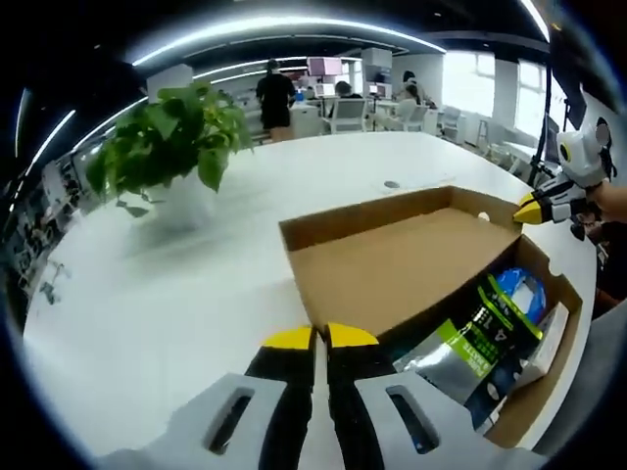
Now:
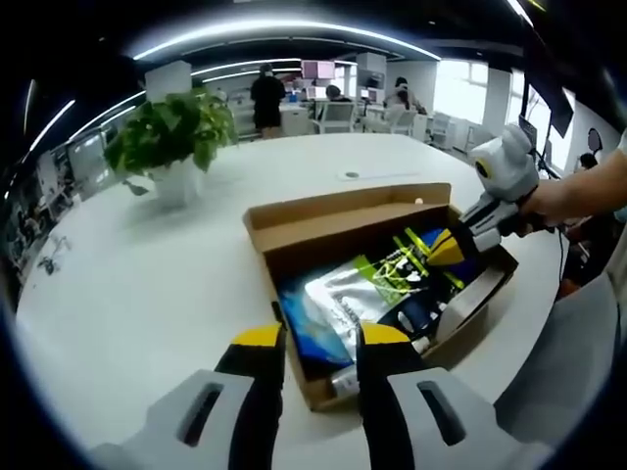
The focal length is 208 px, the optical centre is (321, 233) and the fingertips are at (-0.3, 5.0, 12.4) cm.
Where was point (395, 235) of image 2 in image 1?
[478, 286]
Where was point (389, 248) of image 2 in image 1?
[473, 304]
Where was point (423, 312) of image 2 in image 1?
[508, 375]
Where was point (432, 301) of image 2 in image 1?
[516, 360]
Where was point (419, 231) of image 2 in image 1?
[496, 271]
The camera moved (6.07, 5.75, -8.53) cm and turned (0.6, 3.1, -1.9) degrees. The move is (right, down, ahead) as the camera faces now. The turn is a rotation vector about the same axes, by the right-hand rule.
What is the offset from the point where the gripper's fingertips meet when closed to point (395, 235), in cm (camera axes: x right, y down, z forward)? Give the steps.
In image 1: (478, 286)
Lens distortion: too large to triangulate
Estimated depth ≈ 26.4 cm
Right of the camera ≈ 9.8 cm
Down from the camera ≈ 0.3 cm
From the fingertips = (right, down, depth) - fingertips = (9.8, 0.3, 26.4) - (-0.3, 5.0, 12.4) = (10.1, -4.7, 14.0) cm
Would closing now pinch that exact spot? no
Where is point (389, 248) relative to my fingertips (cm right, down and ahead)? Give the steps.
In image 1: (473, 304)
Lens distortion: too large to triangulate
Estimated depth ≈ 25.4 cm
Right of the camera ≈ 8.7 cm
Down from the camera ≈ 1.9 cm
From the fingertips = (right, down, depth) - fingertips = (8.7, 1.9, 25.4) - (-0.3, 5.0, 12.4) = (9.0, -3.1, 13.0) cm
Would closing now pinch that exact spot? no
